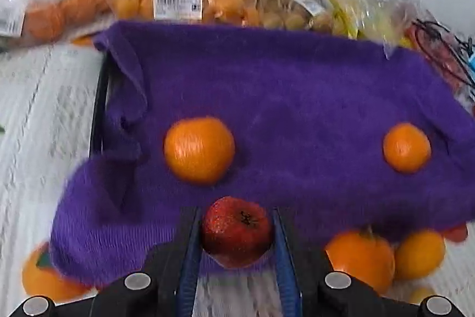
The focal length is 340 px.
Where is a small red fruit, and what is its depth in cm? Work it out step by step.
Pixel: (236, 229)
Edge pixels: (208, 208), (263, 254)
Size in the image = √((263 − 208)² + (254 − 208)²) = 72 px
Real size ≈ 2.4 cm
Distance from the camera = focal length × real size ÷ size in the image = 340 × 2.4 ÷ 72 = 11.3 cm
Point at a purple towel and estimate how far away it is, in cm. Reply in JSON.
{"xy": [307, 104], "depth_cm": 29.5}
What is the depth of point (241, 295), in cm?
17.1
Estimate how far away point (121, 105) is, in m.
0.235
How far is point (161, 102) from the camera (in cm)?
26.1
